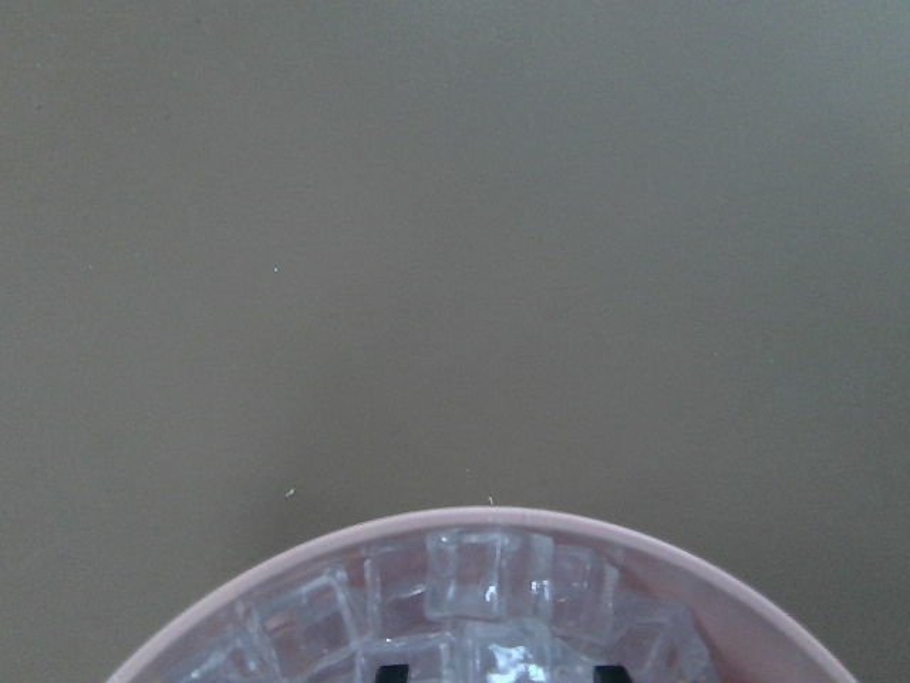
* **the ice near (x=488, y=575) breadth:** 1.1 inches
